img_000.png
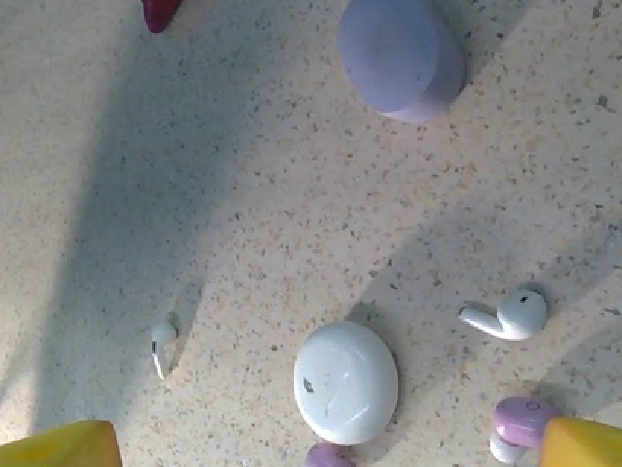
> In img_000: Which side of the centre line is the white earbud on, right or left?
Right
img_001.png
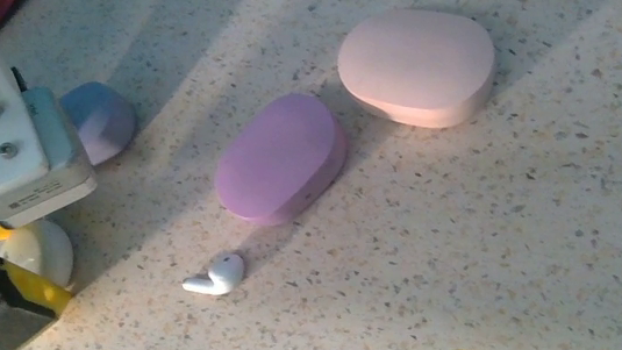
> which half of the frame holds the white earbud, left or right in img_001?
Left
